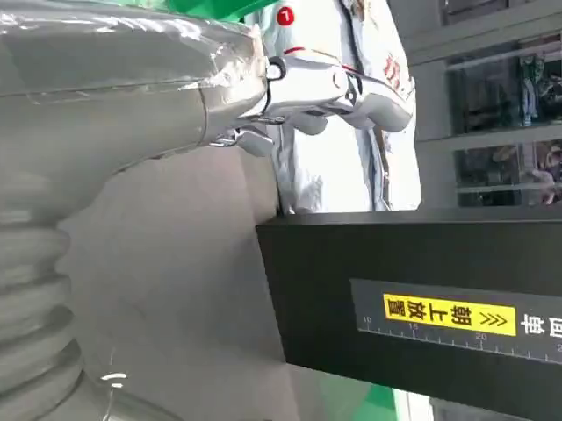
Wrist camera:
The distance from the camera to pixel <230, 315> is 31.2 cm.
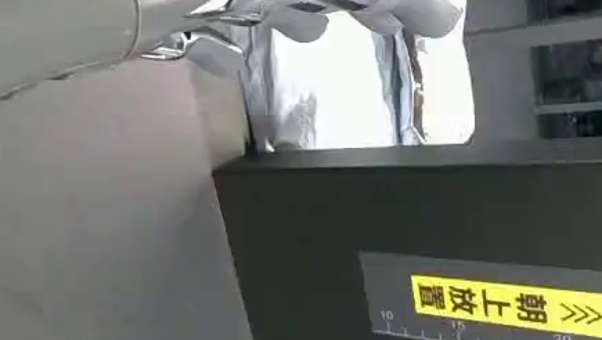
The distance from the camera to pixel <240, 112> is 36.4 cm.
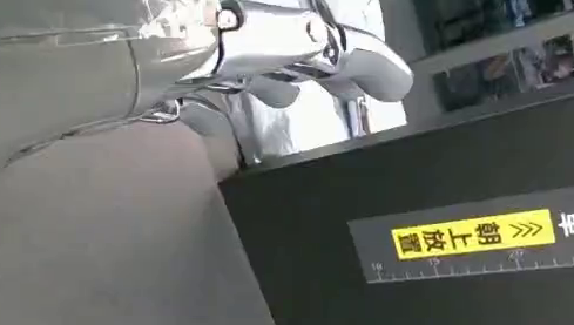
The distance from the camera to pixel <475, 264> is 29.2 cm.
